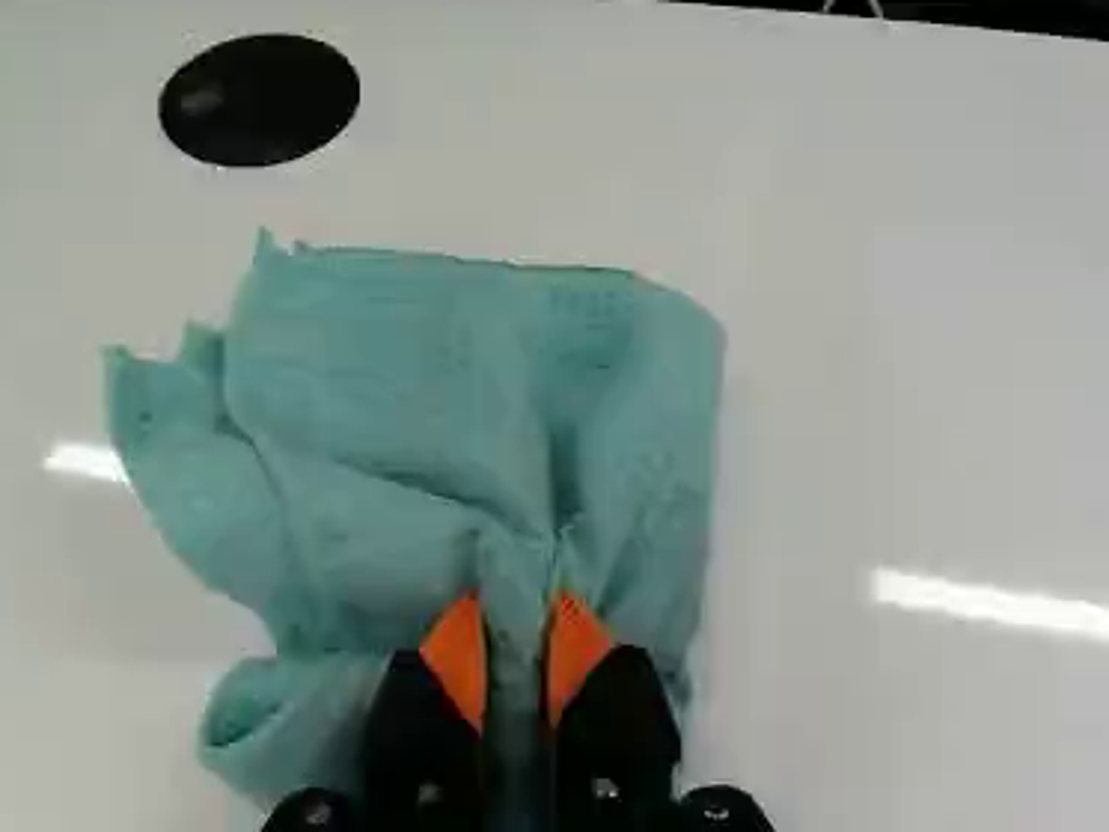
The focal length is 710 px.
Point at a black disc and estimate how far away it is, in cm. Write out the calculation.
Location: (257, 102)
Edges: (162, 101), (358, 101)
Size in pixels = 358 − 162 = 196 px
Real size ≈ 8.9 cm
Distance from the camera = focal length × real size ÷ size in pixels = 710 × 8.9 ÷ 196 = 32.2 cm
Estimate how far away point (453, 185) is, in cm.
29.5
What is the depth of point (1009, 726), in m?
0.202
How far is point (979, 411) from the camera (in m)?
0.246
